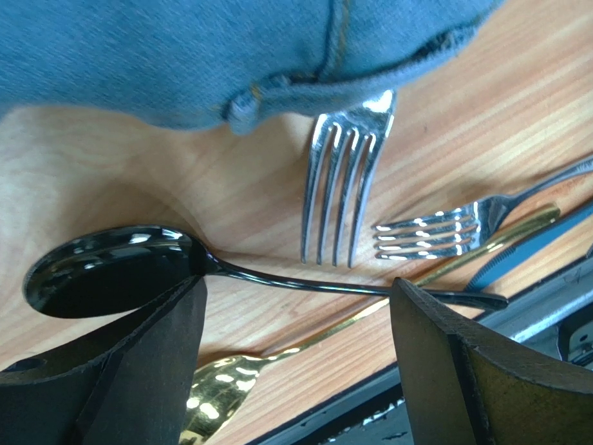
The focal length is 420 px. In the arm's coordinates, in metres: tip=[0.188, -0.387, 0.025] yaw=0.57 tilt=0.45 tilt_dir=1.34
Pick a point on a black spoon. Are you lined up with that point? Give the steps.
Black spoon: pixel (113, 279)
Going straight down, the gripper lands at: (284, 263)
Gap right in the image ≈ -0.060 m
Gap up in the image ≈ 0.011 m (measured in the arm's xy plane; from this camera angle, the point appears below the landing spot)
Image right, in the arm's axes = (cos(yaw), sin(yaw)) = (cos(0.57), sin(0.57)) = (0.842, 0.540)
Image up, in the arm's axes = (-sin(yaw), cos(yaw)) = (-0.540, 0.842)
Move = gap right · image right + gap up · image up = -0.060 · (0.842, 0.540) + 0.011 · (-0.540, 0.842) = (-0.056, -0.023) m
Goal = tip + move = (0.188, -0.387) + (-0.056, -0.023) = (0.132, -0.410) m
Length of the move = √((-0.056)² + (-0.023)²) = 0.061 m
Lined up (within 0.02 m)? 0.061 ≥ 0.02, so no
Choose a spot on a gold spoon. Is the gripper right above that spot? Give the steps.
Gold spoon: pixel (221, 387)
Going straight down, the gripper lands at: (284, 263)
Gap right in the image ≈ -0.030 m
Gap up in the image ≈ -0.060 m
Image right, in the arm's axes = (cos(yaw), sin(yaw)) = (cos(0.57), sin(0.57)) = (0.842, 0.540)
Image up, in the arm's axes = (-sin(yaw), cos(yaw)) = (-0.540, 0.842)
Move = gap right · image right + gap up · image up = -0.030 · (0.842, 0.540) + (-0.060) · (-0.540, 0.842) = (0.007, -0.067) m
Goal = tip + move = (0.188, -0.387) + (0.007, -0.067) = (0.195, -0.454) m
Length of the move = √(0.007² + (-0.067)²) = 0.067 m
Lined up (within 0.02 m)? 0.067 ≥ 0.02, so no
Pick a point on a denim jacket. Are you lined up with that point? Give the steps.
Denim jacket: pixel (76, 58)
Going straight down, the gripper lands at: (284, 263)
Gap right in the image ≈ -0.048 m
Gap up in the image ≈ 0.084 m
Image right, in the arm's axes = (cos(yaw), sin(yaw)) = (cos(0.57), sin(0.57)) = (0.842, 0.540)
Image up, in the arm's axes = (-sin(yaw), cos(yaw)) = (-0.540, 0.842)
Move = gap right · image right + gap up · image up = -0.048 · (0.842, 0.540) + 0.084 · (-0.540, 0.842) = (-0.086, 0.045) m
Goal = tip + move = (0.188, -0.387) + (-0.086, 0.045) = (0.102, -0.342) m
Length of the move = √((-0.086)² + 0.045²) = 0.097 m
Lined up (within 0.02 m)? 0.097 ≥ 0.02, so no
